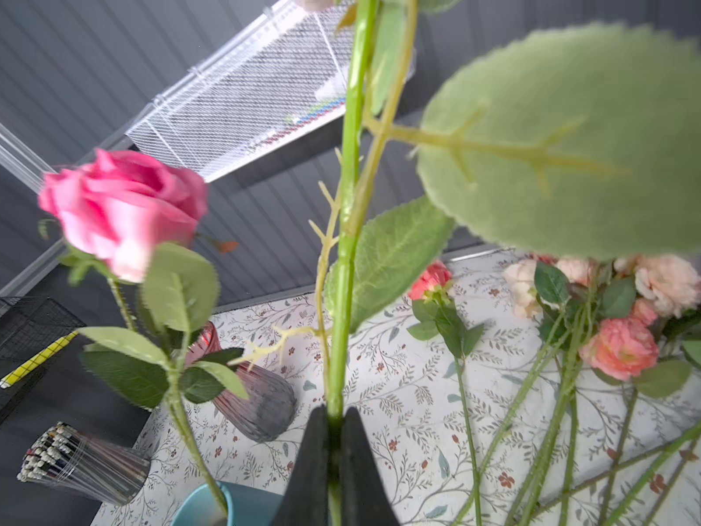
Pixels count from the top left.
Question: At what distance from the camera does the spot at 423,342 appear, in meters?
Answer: Estimated at 0.505 m.

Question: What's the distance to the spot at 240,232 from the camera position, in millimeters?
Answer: The camera is 684 mm from the spot at 240,232.

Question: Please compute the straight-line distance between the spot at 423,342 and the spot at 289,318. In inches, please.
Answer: They're about 13.3 in apart.

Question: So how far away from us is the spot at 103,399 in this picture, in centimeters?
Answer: Roughly 68.4 cm from the viewpoint.

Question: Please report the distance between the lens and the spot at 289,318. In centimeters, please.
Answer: Somewhere near 70.7 cm.

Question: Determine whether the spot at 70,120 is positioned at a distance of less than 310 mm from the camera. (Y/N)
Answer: N

